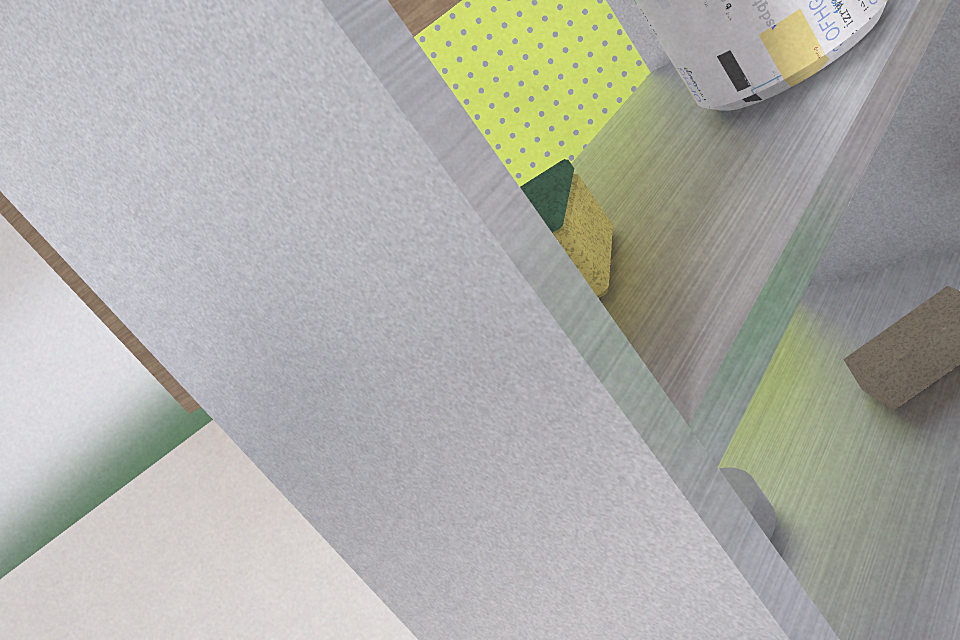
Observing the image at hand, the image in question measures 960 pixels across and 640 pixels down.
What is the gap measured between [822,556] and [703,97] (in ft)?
0.68

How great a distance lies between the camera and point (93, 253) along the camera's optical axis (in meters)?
0.29

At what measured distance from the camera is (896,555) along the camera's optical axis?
36.4 centimetres

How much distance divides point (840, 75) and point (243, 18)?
0.24 metres

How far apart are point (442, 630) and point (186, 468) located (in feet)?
13.39

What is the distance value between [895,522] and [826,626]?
179 mm

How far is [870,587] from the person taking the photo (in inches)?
14.16

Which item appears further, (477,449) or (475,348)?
(477,449)

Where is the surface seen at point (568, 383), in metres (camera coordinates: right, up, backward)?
(0.020, -0.014, -0.194)

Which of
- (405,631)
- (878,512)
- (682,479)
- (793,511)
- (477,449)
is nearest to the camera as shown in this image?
(682,479)

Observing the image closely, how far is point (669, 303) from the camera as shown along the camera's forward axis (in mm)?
263

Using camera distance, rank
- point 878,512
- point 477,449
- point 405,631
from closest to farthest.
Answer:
point 477,449 → point 878,512 → point 405,631

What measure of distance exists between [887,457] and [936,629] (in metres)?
0.10

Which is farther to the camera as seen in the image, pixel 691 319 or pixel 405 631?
pixel 405 631

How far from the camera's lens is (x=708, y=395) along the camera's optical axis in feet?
0.69

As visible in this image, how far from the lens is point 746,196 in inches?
11.49

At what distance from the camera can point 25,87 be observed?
23.9 centimetres

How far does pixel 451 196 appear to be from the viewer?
175 mm

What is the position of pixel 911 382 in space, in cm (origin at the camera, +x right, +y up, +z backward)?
(21.2, -3.1, -43.1)

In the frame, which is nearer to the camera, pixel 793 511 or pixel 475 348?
pixel 475 348

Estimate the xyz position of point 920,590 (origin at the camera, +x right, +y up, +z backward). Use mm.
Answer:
(173, -106, -344)

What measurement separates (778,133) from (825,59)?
4.8 centimetres

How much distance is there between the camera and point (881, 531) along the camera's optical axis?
37.9cm
